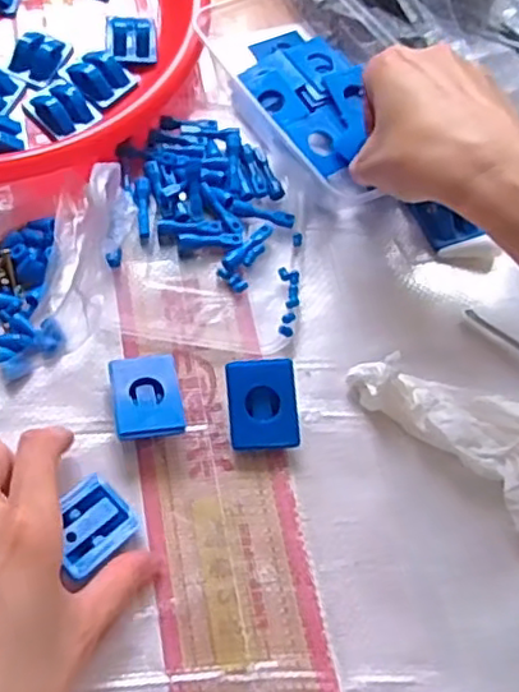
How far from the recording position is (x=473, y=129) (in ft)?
1.15

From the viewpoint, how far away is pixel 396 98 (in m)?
0.38

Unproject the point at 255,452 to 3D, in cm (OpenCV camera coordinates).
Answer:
(-0.4, 5.3, 39.4)

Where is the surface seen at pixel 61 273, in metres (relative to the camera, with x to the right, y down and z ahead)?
(-0.108, -0.040, 0.403)

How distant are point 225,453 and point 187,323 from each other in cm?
7.5

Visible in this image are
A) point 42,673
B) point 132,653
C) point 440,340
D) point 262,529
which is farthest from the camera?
point 440,340

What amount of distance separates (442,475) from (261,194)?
0.18 meters

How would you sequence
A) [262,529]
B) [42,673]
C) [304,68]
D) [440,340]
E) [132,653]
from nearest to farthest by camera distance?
[42,673] → [132,653] → [262,529] → [440,340] → [304,68]

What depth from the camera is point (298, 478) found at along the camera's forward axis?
1.296 feet

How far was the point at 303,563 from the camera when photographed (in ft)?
1.24

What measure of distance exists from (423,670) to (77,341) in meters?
0.22

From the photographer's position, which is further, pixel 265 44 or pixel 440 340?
pixel 265 44

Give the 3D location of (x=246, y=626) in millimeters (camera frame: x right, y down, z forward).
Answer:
(-8, 126, 360)

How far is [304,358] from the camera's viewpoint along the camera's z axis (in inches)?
16.68

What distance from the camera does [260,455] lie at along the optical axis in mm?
394

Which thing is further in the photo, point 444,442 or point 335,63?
point 335,63

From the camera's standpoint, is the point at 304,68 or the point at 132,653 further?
the point at 304,68

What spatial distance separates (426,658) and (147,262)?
24.0cm

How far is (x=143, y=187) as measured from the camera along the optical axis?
436mm

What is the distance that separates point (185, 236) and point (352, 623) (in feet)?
0.70

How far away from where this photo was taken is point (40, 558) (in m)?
0.29

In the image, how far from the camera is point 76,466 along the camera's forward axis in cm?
37.4

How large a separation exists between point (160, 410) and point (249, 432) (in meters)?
0.05
